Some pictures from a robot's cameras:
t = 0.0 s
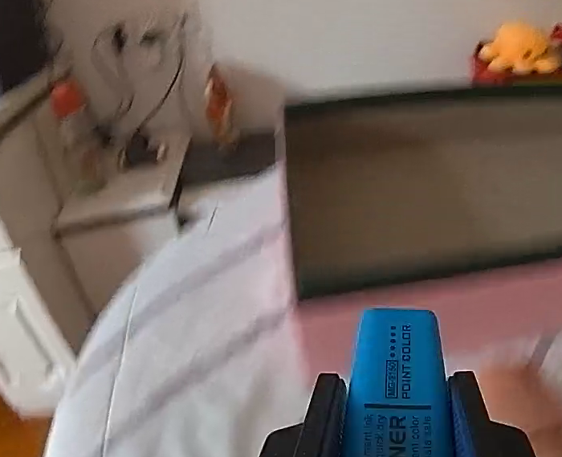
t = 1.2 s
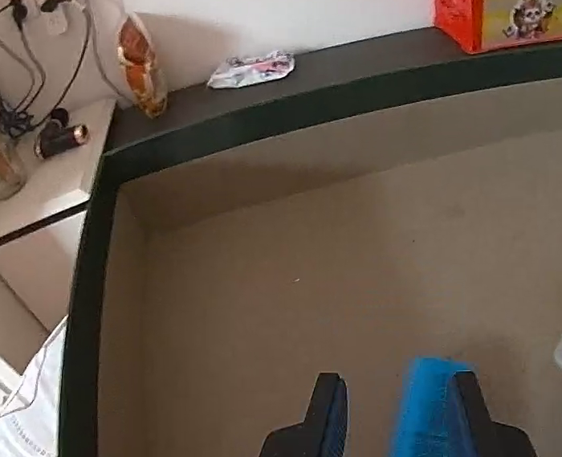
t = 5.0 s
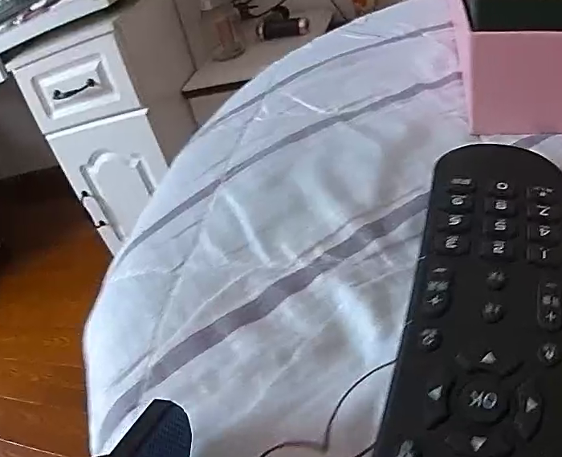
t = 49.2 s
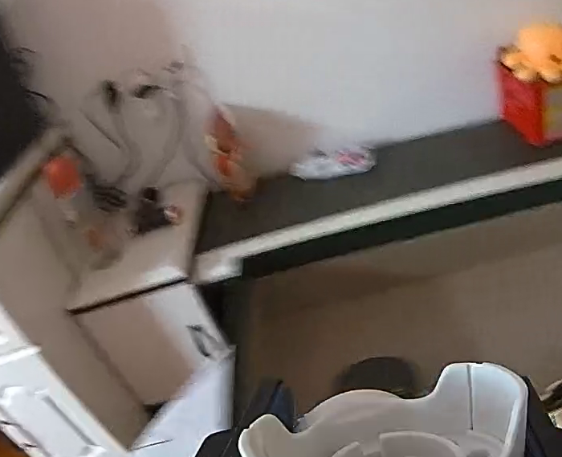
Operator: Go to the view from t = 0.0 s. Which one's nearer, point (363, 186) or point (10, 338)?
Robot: point (363, 186)
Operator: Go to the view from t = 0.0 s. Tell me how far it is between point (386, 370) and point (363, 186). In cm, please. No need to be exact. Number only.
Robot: 26
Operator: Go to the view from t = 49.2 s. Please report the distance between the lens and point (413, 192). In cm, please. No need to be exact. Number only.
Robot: 100
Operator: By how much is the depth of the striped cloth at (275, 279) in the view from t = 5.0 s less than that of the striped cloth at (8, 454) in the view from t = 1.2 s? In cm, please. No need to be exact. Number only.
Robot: 3
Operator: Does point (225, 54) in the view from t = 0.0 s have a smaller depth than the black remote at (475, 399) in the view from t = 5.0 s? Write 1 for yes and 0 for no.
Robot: 0
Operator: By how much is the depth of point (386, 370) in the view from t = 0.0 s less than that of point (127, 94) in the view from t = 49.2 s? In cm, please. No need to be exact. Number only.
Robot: 104
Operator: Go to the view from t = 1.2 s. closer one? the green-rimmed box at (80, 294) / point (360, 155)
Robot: green-rimmed box at (80, 294)
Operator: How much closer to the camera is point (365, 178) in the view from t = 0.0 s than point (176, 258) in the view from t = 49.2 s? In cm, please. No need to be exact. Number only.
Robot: 64
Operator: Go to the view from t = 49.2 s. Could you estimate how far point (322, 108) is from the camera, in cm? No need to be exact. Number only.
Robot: 119
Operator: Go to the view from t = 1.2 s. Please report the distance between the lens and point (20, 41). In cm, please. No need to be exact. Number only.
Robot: 97
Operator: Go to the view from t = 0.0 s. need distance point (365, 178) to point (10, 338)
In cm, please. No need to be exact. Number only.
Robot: 97
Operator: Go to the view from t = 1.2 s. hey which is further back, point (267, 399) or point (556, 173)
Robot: point (556, 173)
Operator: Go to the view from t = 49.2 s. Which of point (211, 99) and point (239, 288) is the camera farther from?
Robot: point (211, 99)
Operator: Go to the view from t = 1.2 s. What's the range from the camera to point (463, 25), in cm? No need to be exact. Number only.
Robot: 97
